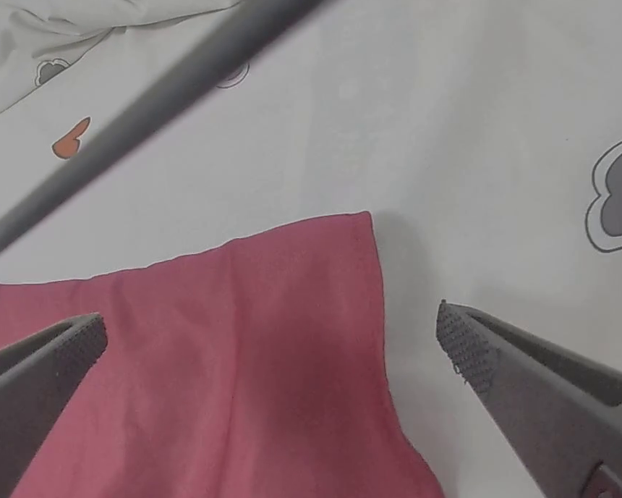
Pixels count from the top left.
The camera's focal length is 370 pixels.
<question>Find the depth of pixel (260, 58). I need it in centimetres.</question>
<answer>Roughly 20 centimetres.</answer>
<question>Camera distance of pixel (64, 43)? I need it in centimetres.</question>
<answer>Roughly 28 centimetres.</answer>
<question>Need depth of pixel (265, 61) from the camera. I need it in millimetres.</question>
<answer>Roughly 198 millimetres.</answer>
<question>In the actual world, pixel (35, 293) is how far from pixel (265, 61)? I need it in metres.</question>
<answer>Roughly 0.19 metres.</answer>
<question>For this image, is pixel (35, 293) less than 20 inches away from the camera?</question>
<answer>Yes.</answer>
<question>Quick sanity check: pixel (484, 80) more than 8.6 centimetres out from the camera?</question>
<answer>Yes.</answer>
